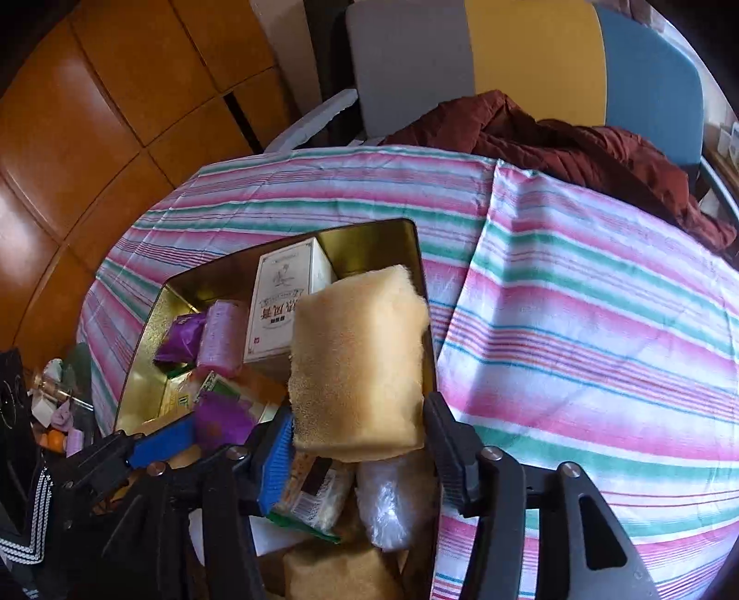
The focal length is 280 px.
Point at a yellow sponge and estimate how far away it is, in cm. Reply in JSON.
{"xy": [358, 351], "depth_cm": 10.0}
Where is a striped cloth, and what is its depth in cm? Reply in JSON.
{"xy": [583, 323], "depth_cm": 17.0}
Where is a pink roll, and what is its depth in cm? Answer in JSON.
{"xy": [224, 334], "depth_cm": 21.9}
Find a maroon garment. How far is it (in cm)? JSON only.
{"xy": [447, 128], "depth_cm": 36.4}
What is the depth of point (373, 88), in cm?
65.8
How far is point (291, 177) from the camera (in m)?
0.39
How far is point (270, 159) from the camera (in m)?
0.46
